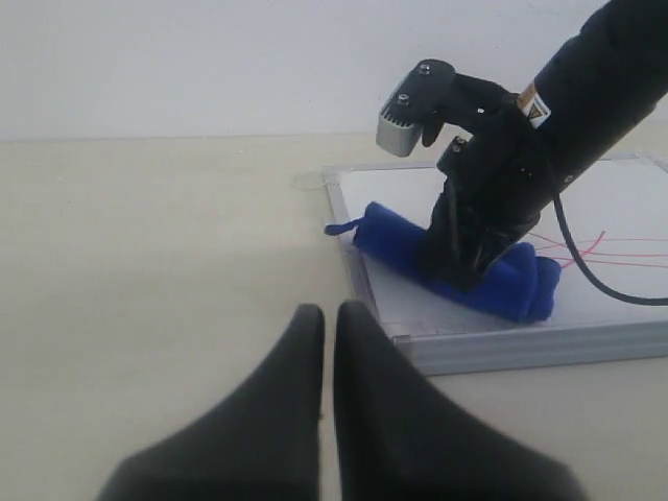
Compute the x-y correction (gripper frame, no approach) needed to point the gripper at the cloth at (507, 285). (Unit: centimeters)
12.7cm to the right, 10.1cm down.
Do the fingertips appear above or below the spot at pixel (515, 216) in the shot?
Below.
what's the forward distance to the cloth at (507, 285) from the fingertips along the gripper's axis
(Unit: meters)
0.238m.
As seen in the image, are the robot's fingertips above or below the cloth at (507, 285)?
Below.
